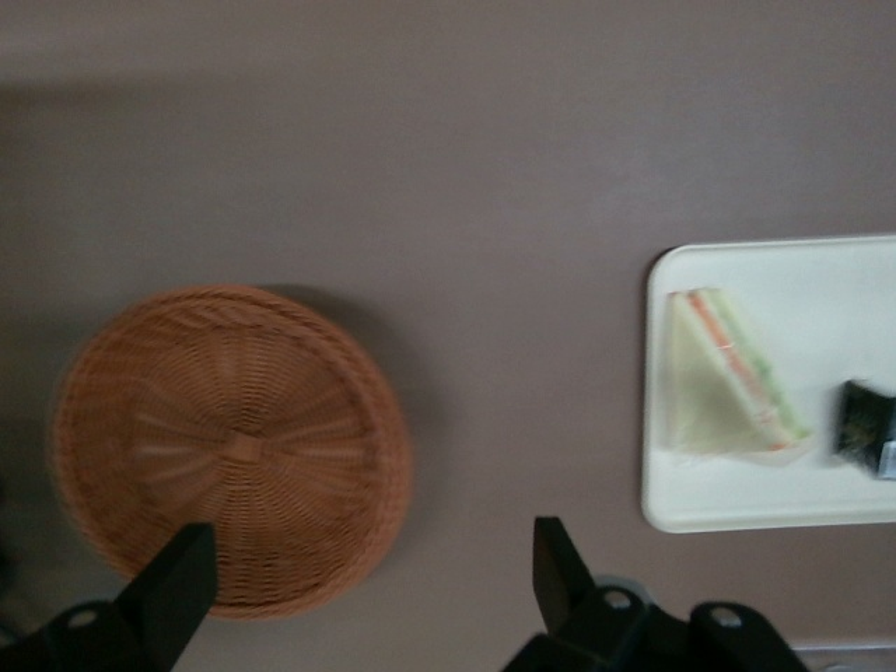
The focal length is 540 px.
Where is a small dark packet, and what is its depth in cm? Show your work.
Position in the image: (868, 429)
Endpoints: (864, 385), (864, 468)
Apparent size = 468 - 385 = 83 px
Real size ≈ 7.1 cm
Depth = focal length · real size / apparent size = 540 · 7.1 / 83 = 46.2 cm
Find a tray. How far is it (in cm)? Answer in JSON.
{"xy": [784, 504], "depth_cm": 51.0}
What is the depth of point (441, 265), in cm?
46.7
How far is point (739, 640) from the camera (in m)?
0.091
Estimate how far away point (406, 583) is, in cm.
52.4
